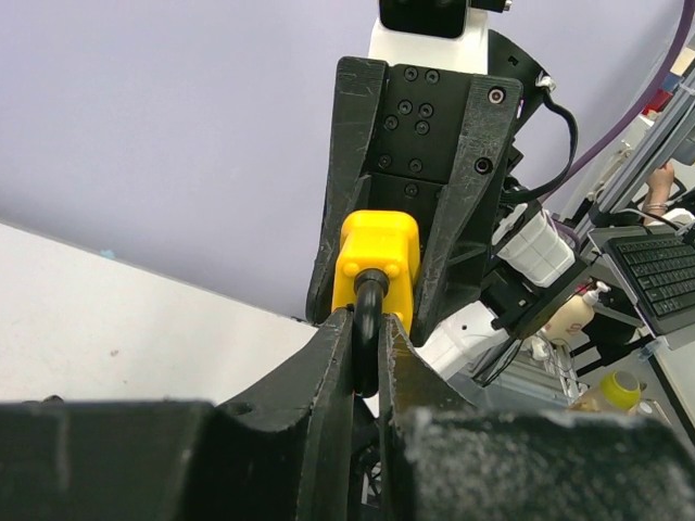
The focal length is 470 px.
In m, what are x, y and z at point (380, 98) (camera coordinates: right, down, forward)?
(0.015, -0.070, 0.203)

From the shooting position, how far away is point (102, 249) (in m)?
0.898

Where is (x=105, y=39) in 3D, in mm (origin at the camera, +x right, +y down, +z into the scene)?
(-338, -311, 686)

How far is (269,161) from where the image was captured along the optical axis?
0.758 m

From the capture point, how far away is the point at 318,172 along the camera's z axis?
0.756 metres

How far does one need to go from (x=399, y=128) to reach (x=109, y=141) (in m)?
0.699

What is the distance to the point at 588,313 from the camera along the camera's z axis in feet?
3.482

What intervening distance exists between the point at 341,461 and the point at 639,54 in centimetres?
76.1

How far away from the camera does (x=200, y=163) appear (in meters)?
0.776

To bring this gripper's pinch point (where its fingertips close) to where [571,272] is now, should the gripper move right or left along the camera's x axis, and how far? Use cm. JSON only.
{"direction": "right", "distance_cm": 24.1}

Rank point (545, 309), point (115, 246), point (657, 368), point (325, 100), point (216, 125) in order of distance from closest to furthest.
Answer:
1. point (545, 309)
2. point (325, 100)
3. point (216, 125)
4. point (115, 246)
5. point (657, 368)

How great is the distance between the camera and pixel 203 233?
0.851m

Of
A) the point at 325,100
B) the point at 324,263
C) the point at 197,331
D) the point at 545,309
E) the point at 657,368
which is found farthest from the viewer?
the point at 657,368

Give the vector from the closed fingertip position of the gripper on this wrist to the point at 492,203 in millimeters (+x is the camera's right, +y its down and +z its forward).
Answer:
(58, -44, 55)

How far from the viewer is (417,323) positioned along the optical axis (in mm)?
158

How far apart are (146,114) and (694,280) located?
2.869 feet

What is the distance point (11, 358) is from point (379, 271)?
0.698 metres

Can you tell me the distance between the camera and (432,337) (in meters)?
0.575

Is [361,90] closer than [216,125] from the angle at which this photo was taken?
Yes

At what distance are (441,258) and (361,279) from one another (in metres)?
0.041

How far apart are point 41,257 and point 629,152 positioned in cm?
95.6

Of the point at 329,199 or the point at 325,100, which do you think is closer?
the point at 329,199

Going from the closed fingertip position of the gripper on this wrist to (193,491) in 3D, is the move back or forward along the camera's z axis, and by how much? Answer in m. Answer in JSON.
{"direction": "back", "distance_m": 0.115}

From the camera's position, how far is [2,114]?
0.775m

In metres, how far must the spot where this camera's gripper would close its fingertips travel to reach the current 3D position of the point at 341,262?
0.020

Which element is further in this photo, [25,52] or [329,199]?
[25,52]

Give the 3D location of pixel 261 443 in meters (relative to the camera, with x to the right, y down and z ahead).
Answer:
(-0.008, 0.017, 0.044)
